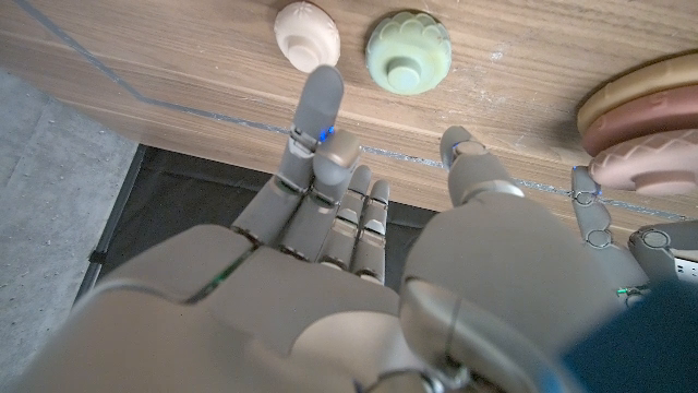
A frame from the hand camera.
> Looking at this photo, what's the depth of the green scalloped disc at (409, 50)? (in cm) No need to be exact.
16cm
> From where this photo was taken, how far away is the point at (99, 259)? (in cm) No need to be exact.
56cm
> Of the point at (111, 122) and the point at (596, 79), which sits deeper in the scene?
the point at (111, 122)
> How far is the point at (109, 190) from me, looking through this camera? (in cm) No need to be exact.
57cm
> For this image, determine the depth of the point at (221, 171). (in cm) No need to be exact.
60cm
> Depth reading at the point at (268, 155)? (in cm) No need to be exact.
48cm
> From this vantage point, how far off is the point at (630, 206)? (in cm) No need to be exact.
37cm
